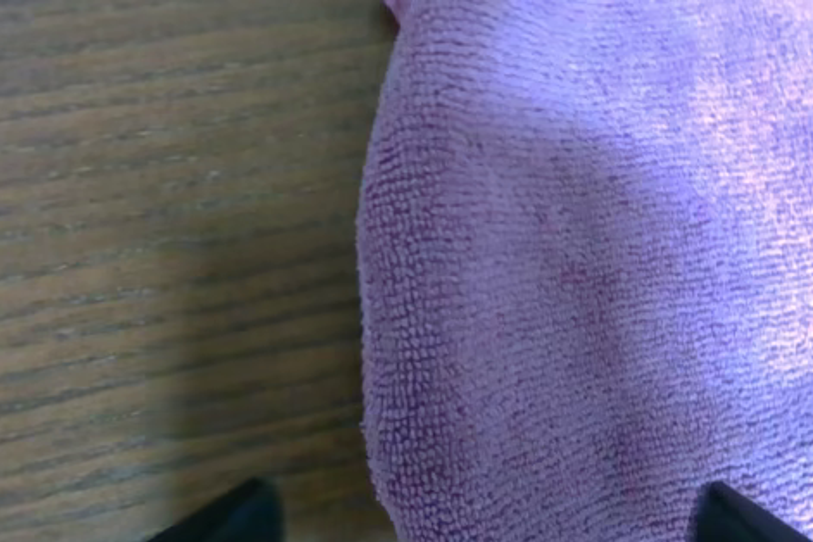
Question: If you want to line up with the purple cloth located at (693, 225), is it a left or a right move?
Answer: Right.

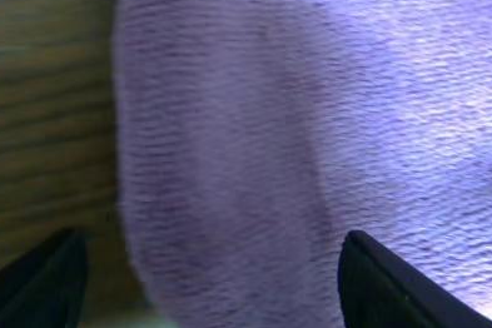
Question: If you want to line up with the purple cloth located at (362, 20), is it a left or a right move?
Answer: Right.

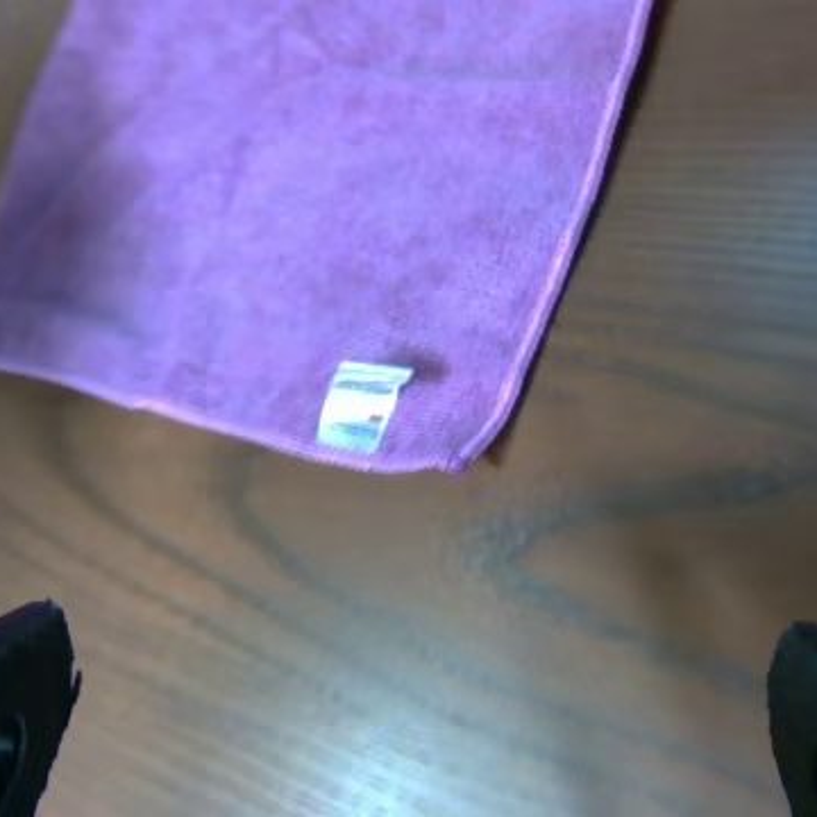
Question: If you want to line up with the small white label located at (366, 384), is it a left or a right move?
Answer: Left.

